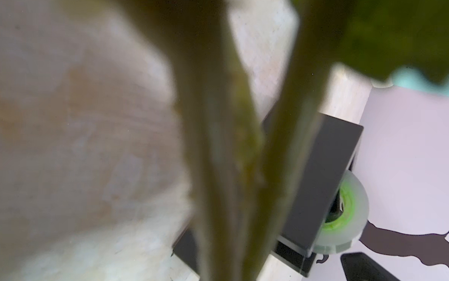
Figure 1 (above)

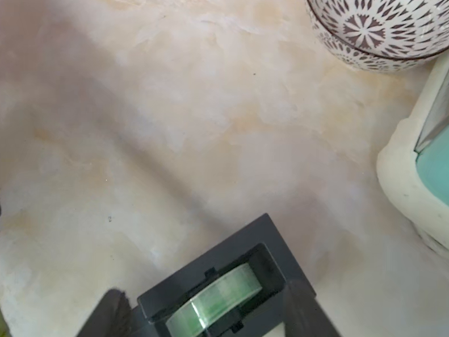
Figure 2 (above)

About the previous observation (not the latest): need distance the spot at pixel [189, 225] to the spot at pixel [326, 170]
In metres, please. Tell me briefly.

Somewhere around 0.080 m.

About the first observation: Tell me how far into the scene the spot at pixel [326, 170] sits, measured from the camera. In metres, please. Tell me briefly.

0.144 m.

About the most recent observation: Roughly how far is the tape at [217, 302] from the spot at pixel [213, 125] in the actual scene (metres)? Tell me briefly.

I get 0.135 m.

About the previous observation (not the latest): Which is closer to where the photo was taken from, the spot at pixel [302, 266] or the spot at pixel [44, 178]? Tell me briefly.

Looks like the spot at pixel [44, 178].

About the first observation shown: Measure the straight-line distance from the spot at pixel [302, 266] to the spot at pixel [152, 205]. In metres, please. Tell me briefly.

About 0.089 m apart.

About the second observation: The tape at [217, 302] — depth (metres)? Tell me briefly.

Close to 0.187 m.

